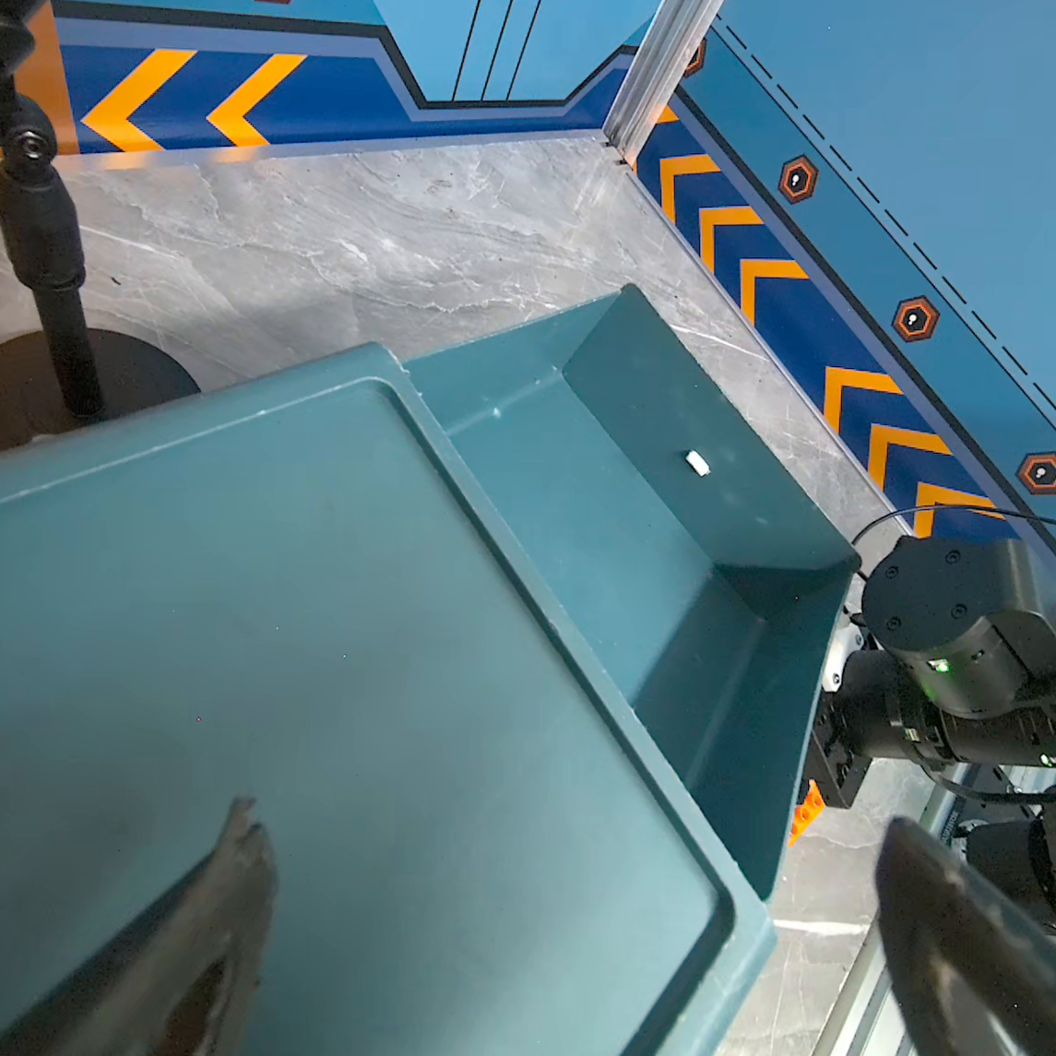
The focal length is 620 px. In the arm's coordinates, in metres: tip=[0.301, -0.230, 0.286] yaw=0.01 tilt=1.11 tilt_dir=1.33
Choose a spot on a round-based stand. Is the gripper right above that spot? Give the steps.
Round-based stand: at (7, 408)
Spot straight below the gripper: (484, 878)
Error right in the picture ≈ -0.206 m
Error up in the picture ≈ 0.204 m
Picture right, in the arm's axes = (cos(yaw), sin(yaw)) = (cos(0.01), sin(0.01)) = (1.000, 0.010)
Picture up, in the arm's axes = (-sin(yaw), cos(yaw)) = (-0.010, 1.000)
Move = error right · picture right + error up · picture up = -0.206 · (1.000, 0.010) + 0.204 · (-0.010, 1.000) = (-0.208, 0.202) m
New position = tip + move = (0.301, -0.230) + (-0.208, 0.202) = (0.093, -0.028) m
Distance to move = √((-0.208)² + 0.202²) = 0.290 m
Lined up (within 0.02 m)? 0.290 ≥ 0.02, so no
